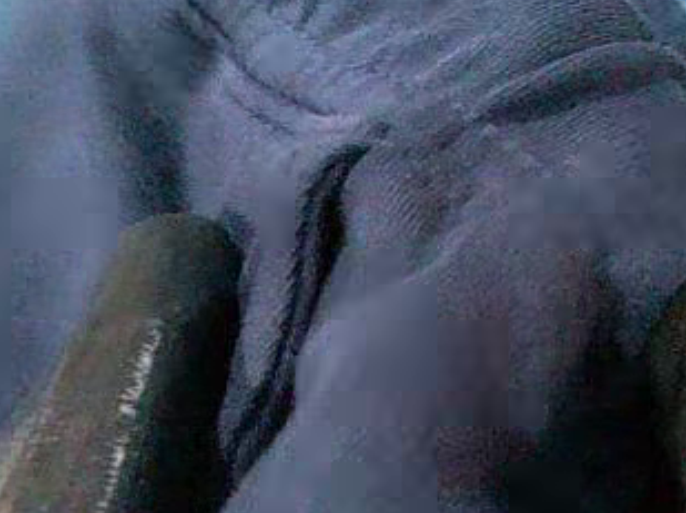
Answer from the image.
From the lens, the navy garment seen at (436, 127) is about 3 inches away.
The distance from point (376, 500) to point (118, 316) is 1 inch.
In this image, the depth of point (631, 249) is roughly 3 inches.
The distance between the lens and point (118, 316) is 3 inches.
The distance between the lens and point (636, 456) is 3 inches.
The camera depth at point (422, 158) is 3 inches.
Point (498, 480) sits 3 inches from the camera.
